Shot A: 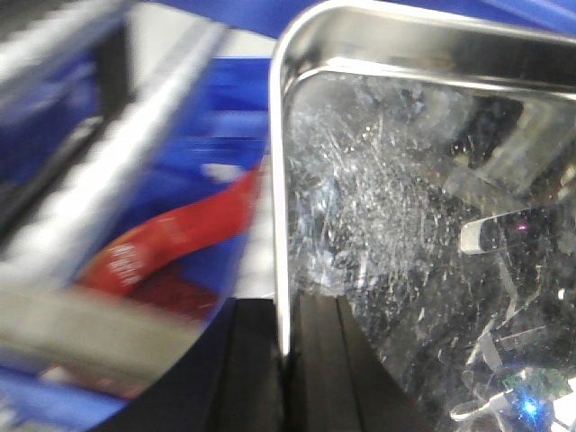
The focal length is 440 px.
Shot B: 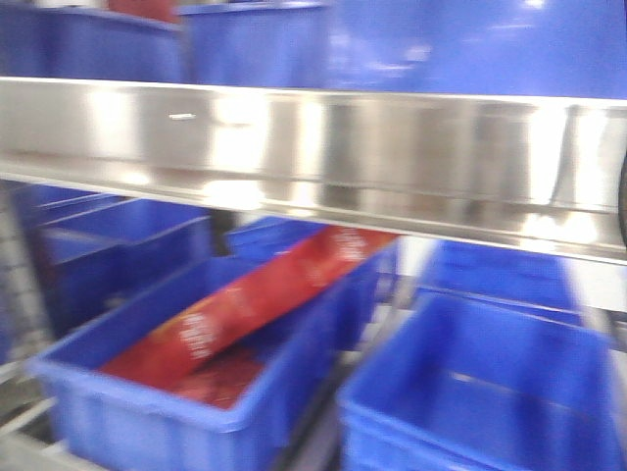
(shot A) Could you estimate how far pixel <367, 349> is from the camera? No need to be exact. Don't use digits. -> four inches
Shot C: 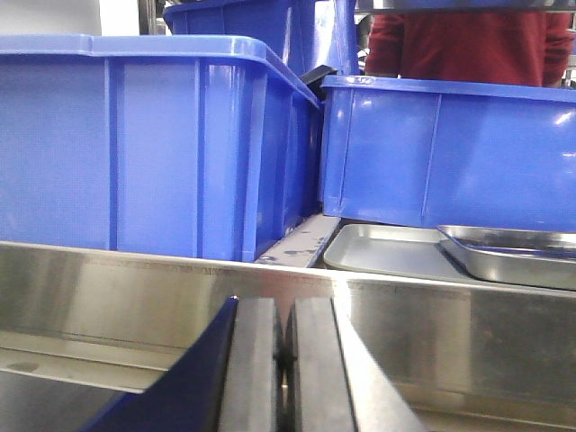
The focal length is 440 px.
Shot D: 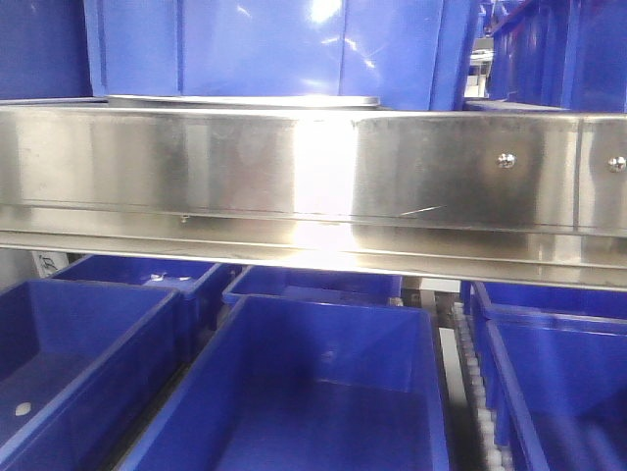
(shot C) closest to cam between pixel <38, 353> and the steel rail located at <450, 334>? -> the steel rail located at <450, 334>
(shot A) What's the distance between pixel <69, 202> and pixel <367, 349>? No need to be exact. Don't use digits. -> twelve inches
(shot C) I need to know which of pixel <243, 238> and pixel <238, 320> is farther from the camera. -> pixel <243, 238>
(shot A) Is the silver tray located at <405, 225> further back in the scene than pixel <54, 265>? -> no
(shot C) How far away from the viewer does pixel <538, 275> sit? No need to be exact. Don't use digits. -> thirteen inches
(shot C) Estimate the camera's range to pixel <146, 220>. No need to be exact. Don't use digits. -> thirteen inches
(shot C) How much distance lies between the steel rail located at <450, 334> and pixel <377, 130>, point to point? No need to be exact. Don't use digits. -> thirteen inches
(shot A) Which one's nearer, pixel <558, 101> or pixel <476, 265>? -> pixel <476, 265>
